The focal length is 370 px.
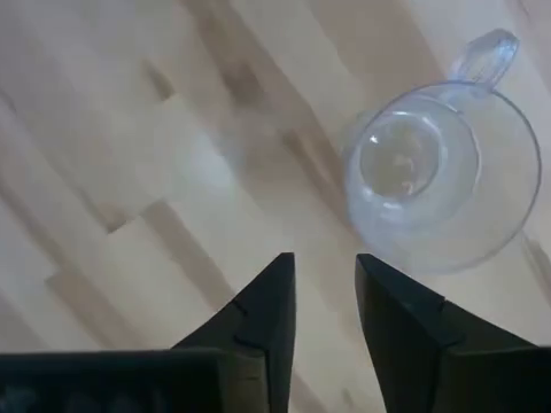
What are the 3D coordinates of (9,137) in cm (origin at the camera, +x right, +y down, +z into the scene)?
(-16.3, -4.3, 23.9)

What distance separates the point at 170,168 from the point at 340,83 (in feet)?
0.375

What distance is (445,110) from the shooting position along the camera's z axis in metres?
0.212

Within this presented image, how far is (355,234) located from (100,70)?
182 millimetres

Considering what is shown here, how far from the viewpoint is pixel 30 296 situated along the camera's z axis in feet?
0.855

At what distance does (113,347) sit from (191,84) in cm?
18.4

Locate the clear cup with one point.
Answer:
(445, 178)

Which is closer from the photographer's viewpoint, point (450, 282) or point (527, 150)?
point (527, 150)

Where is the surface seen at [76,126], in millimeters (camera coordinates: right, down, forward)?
(-120, -48, 234)

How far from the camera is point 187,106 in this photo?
226 mm

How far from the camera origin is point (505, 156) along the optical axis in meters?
0.214

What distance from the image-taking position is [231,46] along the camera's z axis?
0.217 meters

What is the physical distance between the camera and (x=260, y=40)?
21.5 cm

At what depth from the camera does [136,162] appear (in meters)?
0.235

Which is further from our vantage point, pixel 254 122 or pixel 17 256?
pixel 17 256

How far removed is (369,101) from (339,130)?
24 mm

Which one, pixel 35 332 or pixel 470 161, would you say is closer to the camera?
pixel 470 161

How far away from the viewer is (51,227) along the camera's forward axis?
249 millimetres
